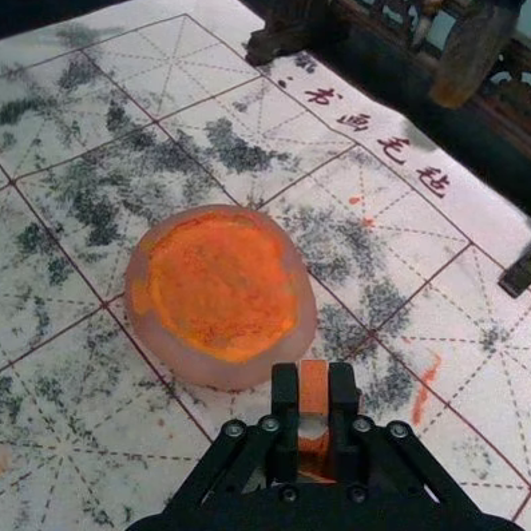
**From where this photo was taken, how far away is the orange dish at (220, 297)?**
That's 26.3 cm.

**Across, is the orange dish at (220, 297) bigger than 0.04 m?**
yes

